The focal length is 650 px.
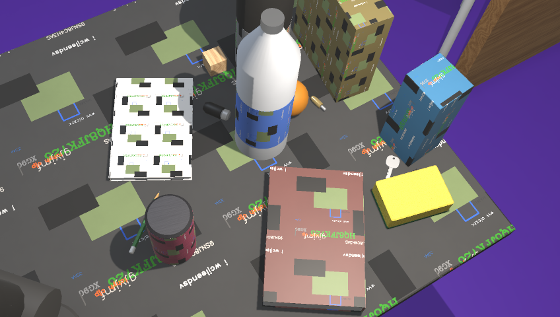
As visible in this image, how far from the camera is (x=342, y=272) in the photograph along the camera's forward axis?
37.88 inches

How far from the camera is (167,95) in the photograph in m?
1.101

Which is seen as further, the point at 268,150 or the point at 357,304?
the point at 268,150

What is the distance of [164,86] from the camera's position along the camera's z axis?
110.9 cm

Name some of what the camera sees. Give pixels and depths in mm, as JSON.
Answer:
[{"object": "box", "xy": [343, 41], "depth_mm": 1008}, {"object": "cube", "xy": [214, 61], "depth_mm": 1116}, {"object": "can", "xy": [171, 228], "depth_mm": 877}, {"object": "key", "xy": [391, 164], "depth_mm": 1082}]

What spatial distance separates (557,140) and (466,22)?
1.753 ft

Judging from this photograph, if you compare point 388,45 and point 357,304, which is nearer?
point 357,304

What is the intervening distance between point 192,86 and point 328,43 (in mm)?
244

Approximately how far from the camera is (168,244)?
89.2cm

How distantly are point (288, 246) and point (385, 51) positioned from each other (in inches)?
55.66

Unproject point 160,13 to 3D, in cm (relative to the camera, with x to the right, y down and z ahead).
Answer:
(-22.1, -26.8, 119.5)

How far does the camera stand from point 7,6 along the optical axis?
221.7cm

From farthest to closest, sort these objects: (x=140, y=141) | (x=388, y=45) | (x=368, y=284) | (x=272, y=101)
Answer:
(x=388, y=45), (x=140, y=141), (x=368, y=284), (x=272, y=101)

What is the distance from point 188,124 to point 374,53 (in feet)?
1.074

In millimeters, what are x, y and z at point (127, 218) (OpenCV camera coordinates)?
(-237, 93, 1008)

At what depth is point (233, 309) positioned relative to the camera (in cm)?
95.5

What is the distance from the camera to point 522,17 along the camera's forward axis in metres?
1.902

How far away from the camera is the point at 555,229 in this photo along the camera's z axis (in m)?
1.986
